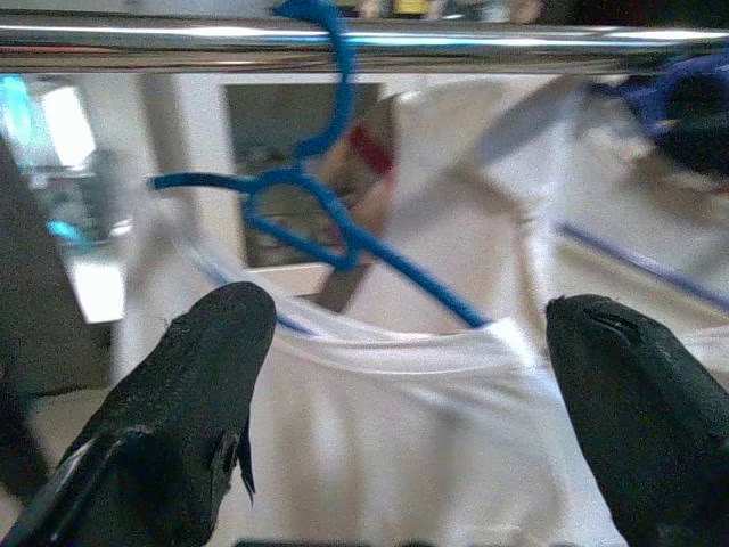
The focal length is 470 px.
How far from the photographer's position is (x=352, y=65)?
18.8 centimetres

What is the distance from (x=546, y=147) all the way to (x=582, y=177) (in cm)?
2.9

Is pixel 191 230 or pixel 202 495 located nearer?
pixel 202 495

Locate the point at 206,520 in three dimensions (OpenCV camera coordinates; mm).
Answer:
(-25, 37, 70)

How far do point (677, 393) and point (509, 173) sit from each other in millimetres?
230

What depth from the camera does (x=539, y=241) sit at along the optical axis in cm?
28.5

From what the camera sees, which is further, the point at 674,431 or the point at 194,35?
the point at 194,35

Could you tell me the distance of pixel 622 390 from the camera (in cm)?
7.5

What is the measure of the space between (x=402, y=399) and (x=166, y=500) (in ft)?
0.63

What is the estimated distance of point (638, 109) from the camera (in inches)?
9.83

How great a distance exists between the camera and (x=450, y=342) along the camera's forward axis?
211 millimetres

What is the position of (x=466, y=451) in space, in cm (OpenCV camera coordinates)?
(5.0, 9.0, 23.5)

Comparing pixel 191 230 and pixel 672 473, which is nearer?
pixel 672 473

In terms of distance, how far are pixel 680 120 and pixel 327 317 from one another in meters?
0.22

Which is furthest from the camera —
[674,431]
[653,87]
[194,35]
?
[653,87]

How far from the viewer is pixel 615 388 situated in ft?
0.25

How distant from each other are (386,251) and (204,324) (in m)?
0.14

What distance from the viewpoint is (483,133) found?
279 mm

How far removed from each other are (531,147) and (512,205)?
0.04 meters

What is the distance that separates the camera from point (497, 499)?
0.23 metres

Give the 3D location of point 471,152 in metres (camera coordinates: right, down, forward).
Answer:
(0.064, -0.077, 0.286)

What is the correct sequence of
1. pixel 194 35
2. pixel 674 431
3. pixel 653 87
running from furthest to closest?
pixel 653 87, pixel 194 35, pixel 674 431

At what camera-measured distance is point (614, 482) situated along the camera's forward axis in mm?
78
